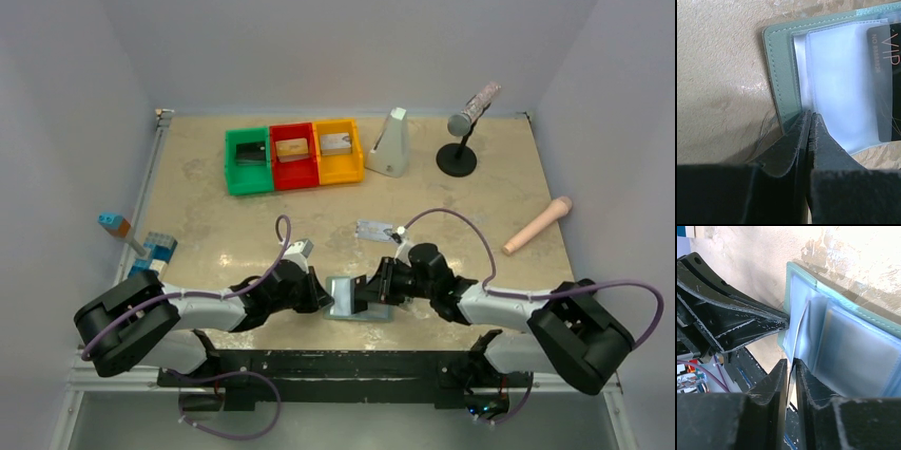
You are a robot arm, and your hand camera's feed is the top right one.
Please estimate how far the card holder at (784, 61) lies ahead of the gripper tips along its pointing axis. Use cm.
1.6 centimeters
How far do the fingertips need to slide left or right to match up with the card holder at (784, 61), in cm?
1.4 centimeters left
